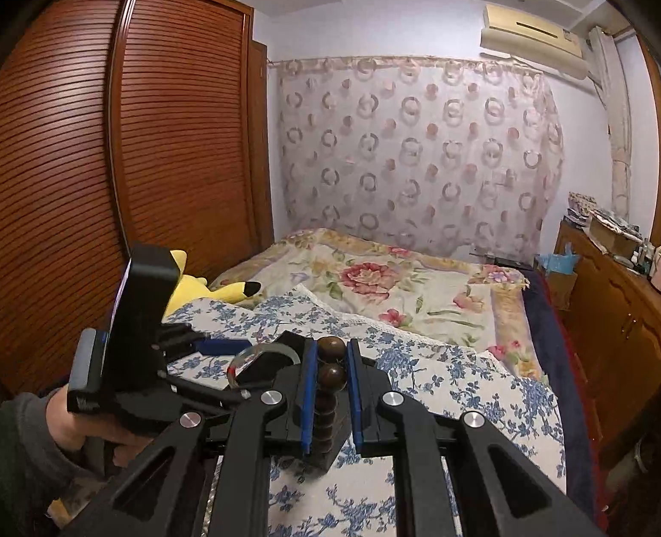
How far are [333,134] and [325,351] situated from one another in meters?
2.135

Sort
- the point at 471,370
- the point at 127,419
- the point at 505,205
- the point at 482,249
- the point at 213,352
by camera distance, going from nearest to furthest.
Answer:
the point at 127,419 < the point at 213,352 < the point at 471,370 < the point at 505,205 < the point at 482,249

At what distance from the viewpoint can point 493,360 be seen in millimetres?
642

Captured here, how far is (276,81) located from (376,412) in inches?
99.34

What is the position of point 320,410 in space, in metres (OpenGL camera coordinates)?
(-0.006, -0.074, -0.123)

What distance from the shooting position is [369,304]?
0.972 m

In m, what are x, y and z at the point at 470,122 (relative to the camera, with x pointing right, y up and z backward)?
(1.002, 1.076, -1.497)

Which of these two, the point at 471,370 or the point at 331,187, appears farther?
the point at 331,187

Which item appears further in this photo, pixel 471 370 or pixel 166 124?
pixel 166 124

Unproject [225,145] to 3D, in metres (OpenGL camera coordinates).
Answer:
(-0.487, 0.581, -1.071)

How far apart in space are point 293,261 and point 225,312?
791 millimetres

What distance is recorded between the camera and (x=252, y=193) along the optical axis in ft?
4.314

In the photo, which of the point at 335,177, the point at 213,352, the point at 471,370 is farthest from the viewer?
the point at 335,177

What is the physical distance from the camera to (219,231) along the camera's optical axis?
1.154 metres

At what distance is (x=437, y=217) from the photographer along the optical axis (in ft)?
6.255

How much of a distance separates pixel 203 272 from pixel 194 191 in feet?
1.195

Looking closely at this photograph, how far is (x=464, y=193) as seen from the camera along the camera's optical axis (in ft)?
5.712

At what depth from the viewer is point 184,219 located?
0.947 meters

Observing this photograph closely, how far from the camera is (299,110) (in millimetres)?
1935

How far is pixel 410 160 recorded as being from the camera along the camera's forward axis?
1806 mm

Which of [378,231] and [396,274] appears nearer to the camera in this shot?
[396,274]

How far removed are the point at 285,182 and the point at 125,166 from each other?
5.641 ft

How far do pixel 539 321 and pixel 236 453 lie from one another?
45.59 inches
